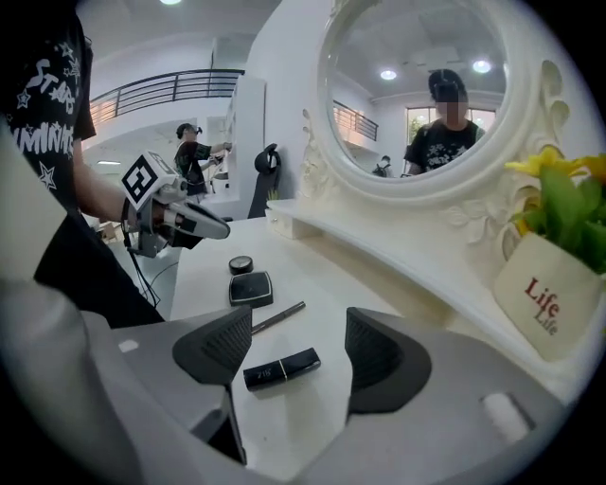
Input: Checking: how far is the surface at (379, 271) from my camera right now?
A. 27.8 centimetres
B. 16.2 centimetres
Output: A.
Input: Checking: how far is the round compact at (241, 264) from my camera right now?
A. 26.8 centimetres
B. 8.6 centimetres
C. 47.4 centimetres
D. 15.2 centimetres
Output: A.
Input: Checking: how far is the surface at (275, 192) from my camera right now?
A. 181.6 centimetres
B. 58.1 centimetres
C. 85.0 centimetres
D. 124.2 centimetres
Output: B.
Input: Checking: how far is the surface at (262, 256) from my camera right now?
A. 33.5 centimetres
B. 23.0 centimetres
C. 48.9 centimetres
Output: A.
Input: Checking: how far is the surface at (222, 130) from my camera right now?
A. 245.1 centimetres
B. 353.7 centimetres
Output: A.
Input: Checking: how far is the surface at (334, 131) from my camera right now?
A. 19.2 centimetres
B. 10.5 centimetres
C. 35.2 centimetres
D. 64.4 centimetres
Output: C.
